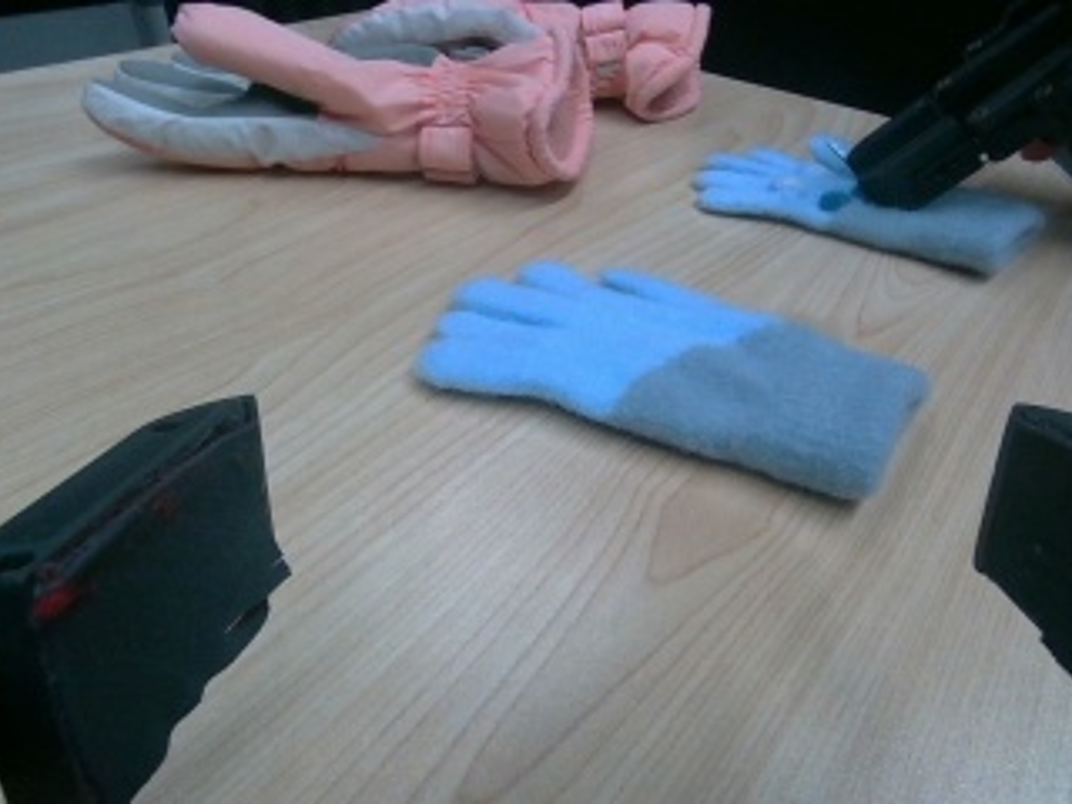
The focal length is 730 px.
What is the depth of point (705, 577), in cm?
15.9
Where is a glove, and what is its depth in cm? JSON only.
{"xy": [701, 376], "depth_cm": 19.5}
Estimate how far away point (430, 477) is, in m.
0.178
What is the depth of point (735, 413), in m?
0.184
